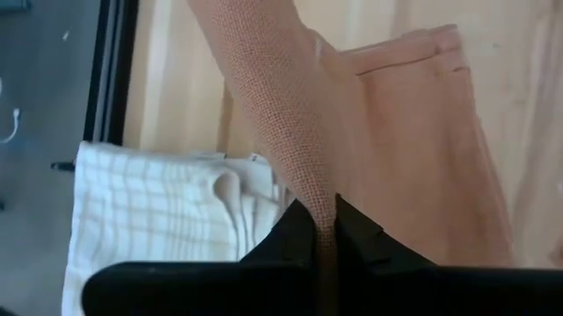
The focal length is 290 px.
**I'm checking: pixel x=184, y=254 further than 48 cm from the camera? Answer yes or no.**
No.

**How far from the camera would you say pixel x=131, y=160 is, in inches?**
10.9 in.

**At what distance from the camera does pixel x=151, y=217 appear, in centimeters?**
28.3 cm or so.

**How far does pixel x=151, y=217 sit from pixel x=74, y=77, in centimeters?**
About 176.8 cm.

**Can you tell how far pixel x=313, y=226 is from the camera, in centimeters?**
7.9 cm, roughly.

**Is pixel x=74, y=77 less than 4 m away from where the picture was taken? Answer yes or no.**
Yes.

